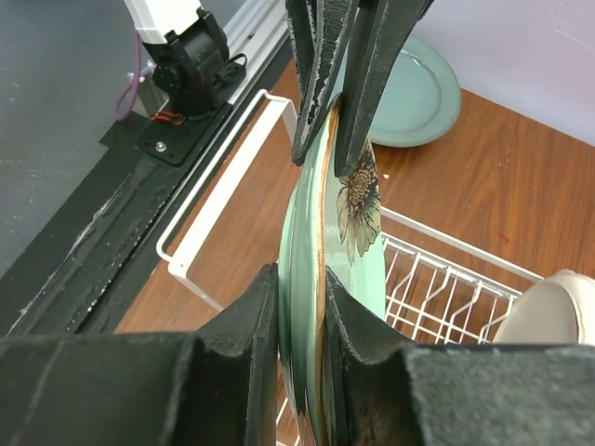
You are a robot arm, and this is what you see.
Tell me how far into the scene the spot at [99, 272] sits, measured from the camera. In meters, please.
Approximately 0.443m

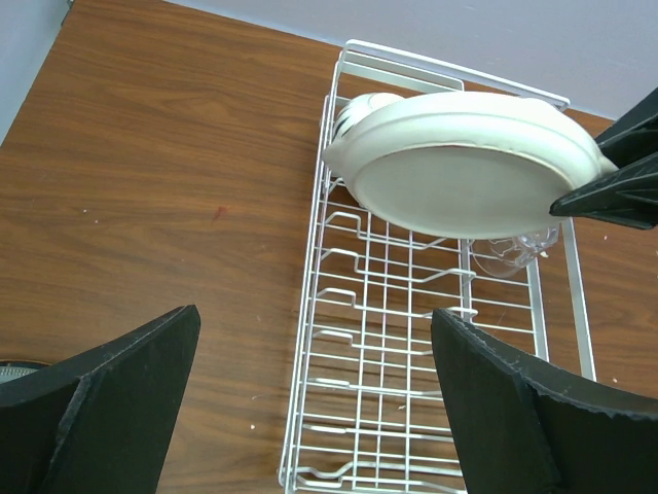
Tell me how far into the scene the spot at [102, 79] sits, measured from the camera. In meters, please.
Approximately 0.471m

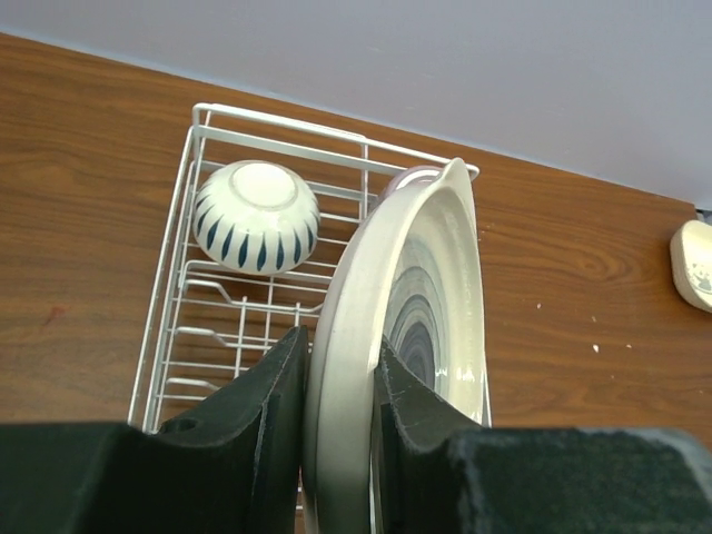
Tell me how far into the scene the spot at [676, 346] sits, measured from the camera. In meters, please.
Approximately 0.593m

